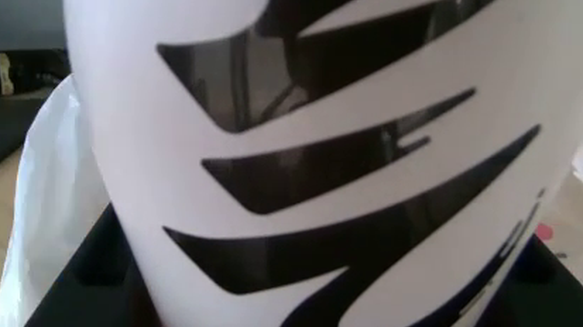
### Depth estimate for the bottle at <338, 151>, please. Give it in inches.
2.1 inches

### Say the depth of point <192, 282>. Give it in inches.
2.7 inches

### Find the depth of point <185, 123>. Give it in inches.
2.1 inches

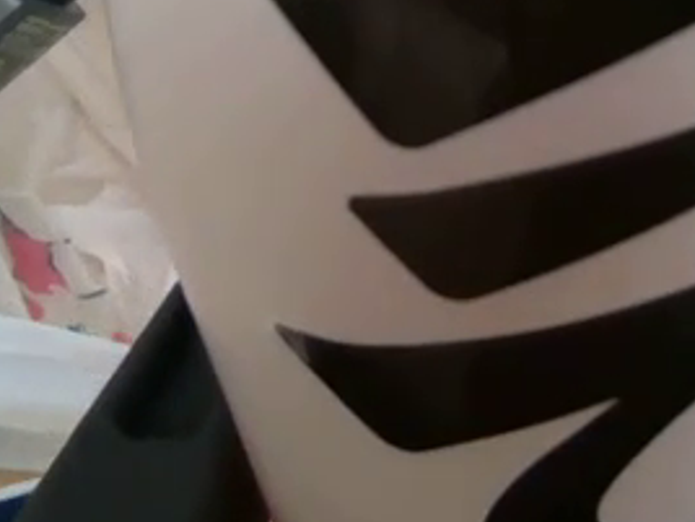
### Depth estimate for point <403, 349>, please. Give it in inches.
2.4 inches

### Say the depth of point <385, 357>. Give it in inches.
2.5 inches

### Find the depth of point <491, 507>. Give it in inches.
2.7 inches

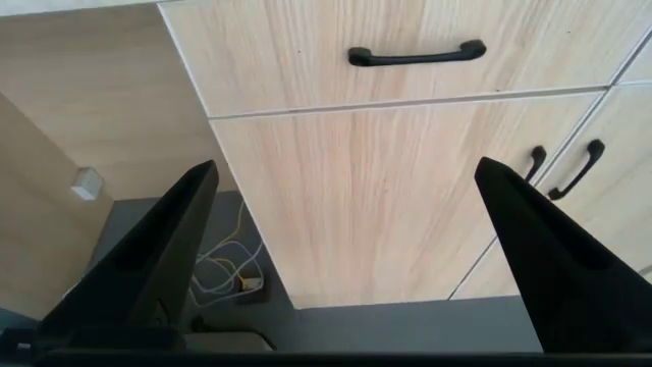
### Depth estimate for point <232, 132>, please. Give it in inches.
15.4 inches

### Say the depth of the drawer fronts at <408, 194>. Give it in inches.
21.2 inches

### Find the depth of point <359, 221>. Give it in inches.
23.7 inches

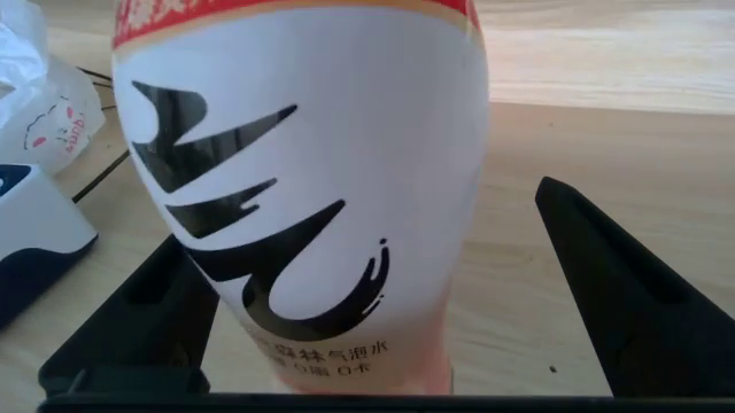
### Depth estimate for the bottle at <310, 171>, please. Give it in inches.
2.1 inches

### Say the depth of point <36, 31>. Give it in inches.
14.1 inches

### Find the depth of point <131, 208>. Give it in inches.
12.5 inches

